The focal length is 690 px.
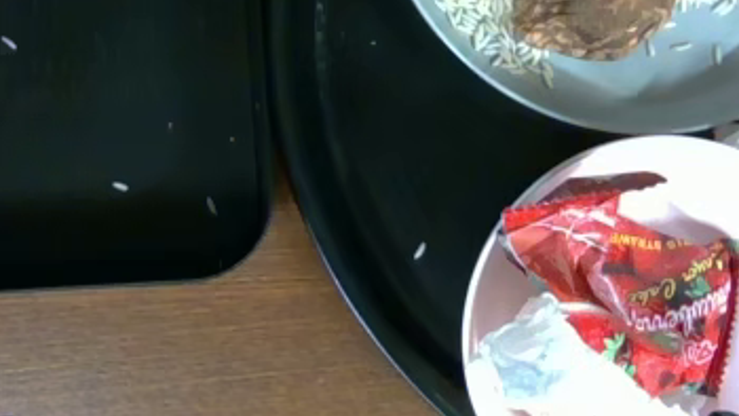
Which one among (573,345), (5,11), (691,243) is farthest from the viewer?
(5,11)

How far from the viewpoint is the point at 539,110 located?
0.227 metres

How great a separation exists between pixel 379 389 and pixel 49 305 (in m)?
0.122

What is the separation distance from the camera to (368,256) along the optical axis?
24.2cm

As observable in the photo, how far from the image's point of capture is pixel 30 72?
0.792ft

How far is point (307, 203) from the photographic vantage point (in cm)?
22.9

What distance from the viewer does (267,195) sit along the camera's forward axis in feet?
0.778

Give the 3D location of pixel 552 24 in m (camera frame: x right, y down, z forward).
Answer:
(0.060, -0.060, 0.225)

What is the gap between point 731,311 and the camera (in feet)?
0.695

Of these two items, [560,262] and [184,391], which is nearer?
[560,262]

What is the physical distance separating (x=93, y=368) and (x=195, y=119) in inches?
3.80

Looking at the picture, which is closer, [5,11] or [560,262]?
[560,262]

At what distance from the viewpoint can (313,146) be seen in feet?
0.771

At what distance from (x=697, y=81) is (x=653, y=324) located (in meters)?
0.093

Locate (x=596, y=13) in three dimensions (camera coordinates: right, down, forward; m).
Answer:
(0.073, -0.062, 0.219)

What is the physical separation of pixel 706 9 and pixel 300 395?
20.0 centimetres

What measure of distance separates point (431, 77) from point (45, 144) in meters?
0.139

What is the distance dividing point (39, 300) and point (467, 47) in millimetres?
176

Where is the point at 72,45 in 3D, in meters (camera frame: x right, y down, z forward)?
(-0.105, -0.057, 0.242)

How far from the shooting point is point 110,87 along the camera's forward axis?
242mm

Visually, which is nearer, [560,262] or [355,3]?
[560,262]

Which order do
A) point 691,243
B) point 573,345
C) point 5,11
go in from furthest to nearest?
point 5,11
point 691,243
point 573,345

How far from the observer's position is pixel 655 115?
0.776ft
